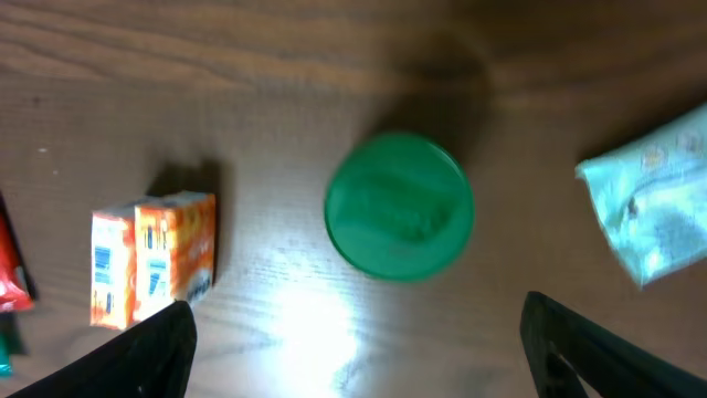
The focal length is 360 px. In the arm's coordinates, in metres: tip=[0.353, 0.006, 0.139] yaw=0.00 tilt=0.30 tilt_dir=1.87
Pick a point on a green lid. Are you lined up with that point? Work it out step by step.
Green lid: at (399, 206)
Where the gripper would land: (364, 254)
Offset right in the image: about 0.015 m
Offset up in the image: about 0.022 m
Image right, in the arm's axes = (cos(yaw), sin(yaw)) = (cos(0.00), sin(0.00)) = (1.000, 0.000)
Image up, in the arm's axes = (-sin(yaw), cos(yaw)) = (0.000, 1.000)
Move = offset right * image right + offset up * image up = 0.015 * (1.000, 0.000) + 0.022 * (0.000, 1.000) = (0.015, 0.022) m
Goal = tip + move = (0.353, 0.006) + (0.015, 0.022) = (0.368, 0.028) m
Length of the move = sqrt(0.015^2 + 0.022^2) = 0.027 m
Lined up (within 0.02 m)? 0.027 >= 0.02, so no
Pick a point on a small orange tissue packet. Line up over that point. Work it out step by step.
Small orange tissue packet: at (175, 220)
Where the gripper would land: (364, 254)
Offset right in the image: about -0.111 m
Offset up in the image: about 0.004 m
Image right, in the arm's axes = (cos(yaw), sin(yaw)) = (cos(0.00), sin(0.00)) = (1.000, 0.000)
Image up, in the arm's axes = (-sin(yaw), cos(yaw)) = (0.000, 1.000)
Move = offset right * image right + offset up * image up = -0.111 * (1.000, 0.000) + 0.004 * (0.000, 1.000) = (-0.111, 0.004) m
Goal = tip + move = (0.353, 0.006) + (-0.111, 0.004) = (0.242, 0.010) m
Length of the move = sqrt((-0.111)^2 + 0.004^2) = 0.111 m
Lined up before the move (within 0.02 m)? 0.111 >= 0.02, so no
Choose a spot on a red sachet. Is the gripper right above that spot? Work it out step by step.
Red sachet: at (16, 300)
Where the gripper would land: (364, 254)
Offset right in the image: about -0.276 m
Offset up in the image: about -0.074 m
Image right, in the arm's axes = (cos(yaw), sin(yaw)) = (cos(0.00), sin(0.00)) = (1.000, 0.000)
Image up, in the arm's axes = (-sin(yaw), cos(yaw)) = (0.000, 1.000)
Move = offset right * image right + offset up * image up = -0.276 * (1.000, 0.000) + (-0.074) * (0.000, 1.000) = (-0.276, -0.074) m
Goal = tip + move = (0.353, 0.006) + (-0.276, -0.074) = (0.077, -0.068) m
Length of the move = sqrt((-0.276)^2 + (-0.074)^2) = 0.286 m
Lined up (within 0.02 m)? 0.286 >= 0.02, so no
